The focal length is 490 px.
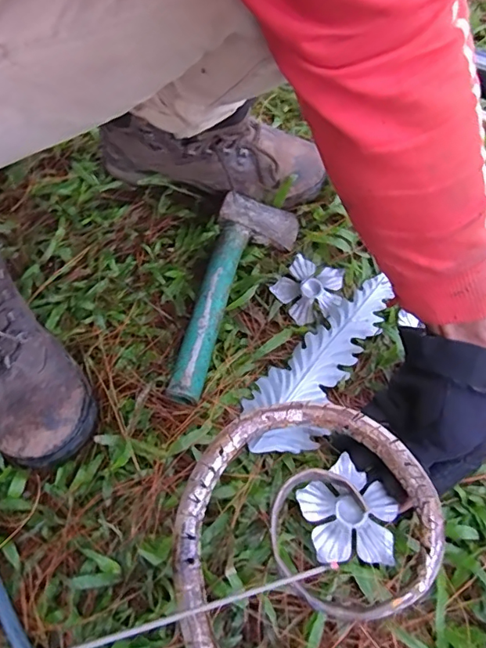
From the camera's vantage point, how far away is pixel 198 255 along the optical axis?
0.569 metres

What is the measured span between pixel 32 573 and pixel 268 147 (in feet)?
1.589

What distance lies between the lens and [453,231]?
31.4 cm

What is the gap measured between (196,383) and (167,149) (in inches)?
9.67

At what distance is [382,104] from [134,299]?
345 mm

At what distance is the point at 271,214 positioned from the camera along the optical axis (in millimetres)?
582

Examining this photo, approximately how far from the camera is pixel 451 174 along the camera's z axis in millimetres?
289

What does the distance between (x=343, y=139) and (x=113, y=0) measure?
0.171 meters

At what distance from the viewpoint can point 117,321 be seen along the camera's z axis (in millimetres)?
521

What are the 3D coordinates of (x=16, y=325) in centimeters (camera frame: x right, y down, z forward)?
(-20.5, 0.2, 44.3)

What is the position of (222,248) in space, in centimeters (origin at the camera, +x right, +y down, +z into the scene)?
(-2.3, -8.3, 54.4)

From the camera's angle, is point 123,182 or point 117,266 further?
point 123,182

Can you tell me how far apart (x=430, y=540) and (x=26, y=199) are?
21.97 inches

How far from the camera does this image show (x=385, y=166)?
0.292 metres

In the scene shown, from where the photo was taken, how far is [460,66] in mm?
264

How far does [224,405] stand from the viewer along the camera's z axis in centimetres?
47.3

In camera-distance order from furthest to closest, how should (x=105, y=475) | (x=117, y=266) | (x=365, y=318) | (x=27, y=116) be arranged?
(x=117, y=266) > (x=365, y=318) > (x=105, y=475) > (x=27, y=116)

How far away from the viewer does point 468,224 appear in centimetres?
31.5

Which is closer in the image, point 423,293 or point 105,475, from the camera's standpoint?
point 423,293

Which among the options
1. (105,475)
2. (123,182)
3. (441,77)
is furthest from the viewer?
(123,182)

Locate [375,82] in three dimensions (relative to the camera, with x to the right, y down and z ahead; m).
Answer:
(0.070, -0.128, 0.262)

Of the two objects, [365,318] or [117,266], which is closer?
[365,318]

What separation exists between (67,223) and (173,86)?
0.796 ft
